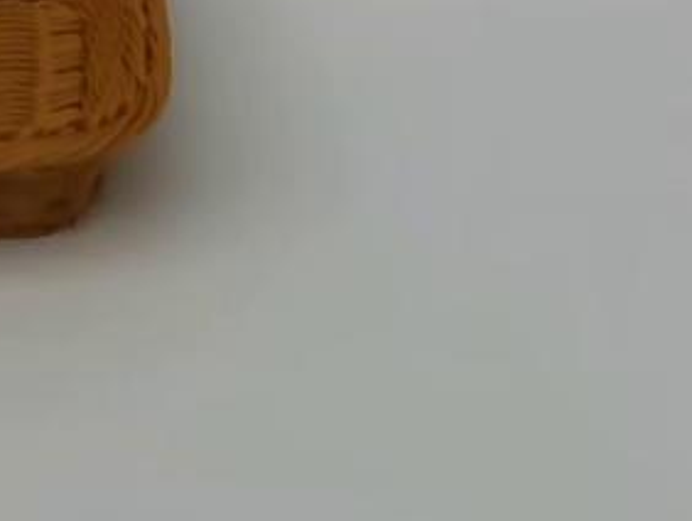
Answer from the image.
Input: What's the camera depth reading for the point at 229,246 (centimeters)?
Output: Approx. 52.3cm
Input: How far away does the point at 214,283 sit from the point where this was shot (centimeters)?
Output: Approx. 51.0cm
Input: depth of the point at 295,18
(in centimeters)
Output: Approx. 62.4cm
Input: What's the depth of the point at 249,224 in this frame (centimeters)?
Output: Approx. 53.2cm
Input: I'd like to know the distance between the point at 555,264 and the point at 592,436. (in centimeters)
Output: Approx. 7.7cm
Input: For this image, determine the depth of the point at 337,428. (in centimeters)
Output: Approx. 46.3cm
